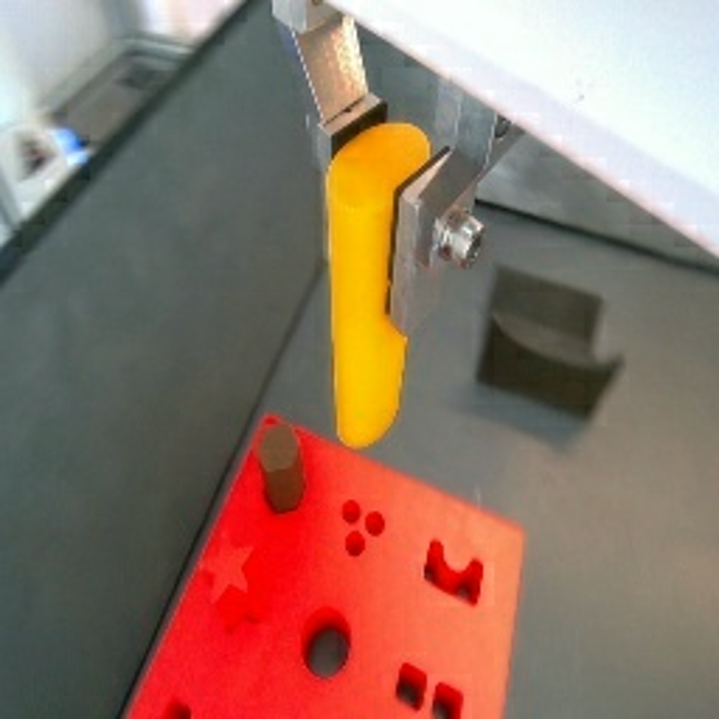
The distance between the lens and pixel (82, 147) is 57 cm.
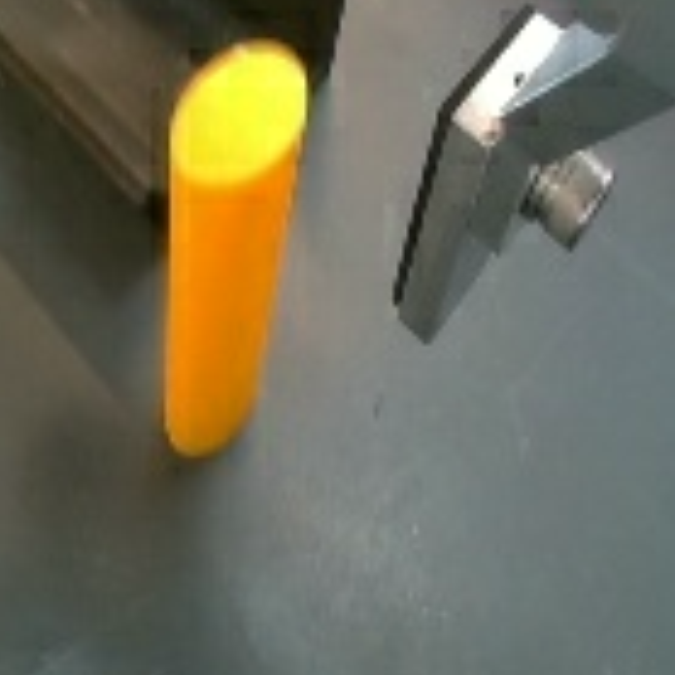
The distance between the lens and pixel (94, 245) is 25 cm.
